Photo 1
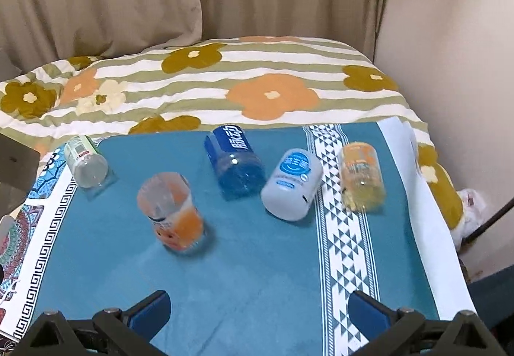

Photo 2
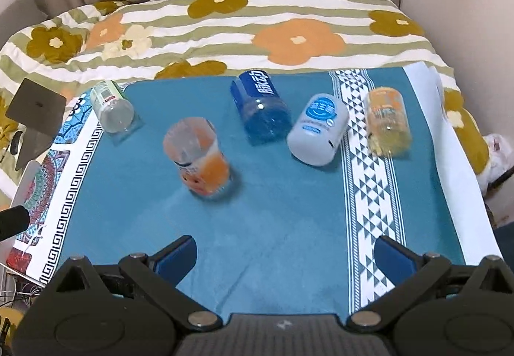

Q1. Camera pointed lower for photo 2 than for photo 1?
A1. yes

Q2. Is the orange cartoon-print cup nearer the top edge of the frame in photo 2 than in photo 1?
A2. yes

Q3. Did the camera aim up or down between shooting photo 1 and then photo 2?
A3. down

